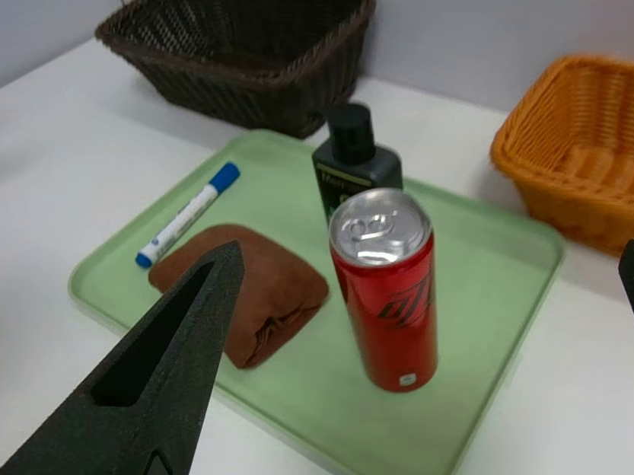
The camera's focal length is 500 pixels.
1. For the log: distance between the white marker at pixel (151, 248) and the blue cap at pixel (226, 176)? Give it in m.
Around 0.11 m, point to point.
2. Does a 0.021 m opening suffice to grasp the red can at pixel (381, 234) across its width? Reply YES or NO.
NO
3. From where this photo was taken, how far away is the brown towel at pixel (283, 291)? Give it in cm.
Somewhere near 37 cm.
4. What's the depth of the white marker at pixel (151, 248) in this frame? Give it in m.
Maybe 0.45 m.
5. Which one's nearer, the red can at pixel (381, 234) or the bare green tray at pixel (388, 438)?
Pretty sure it's the red can.
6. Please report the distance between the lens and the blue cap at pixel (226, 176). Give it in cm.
Its depth is about 51 cm.
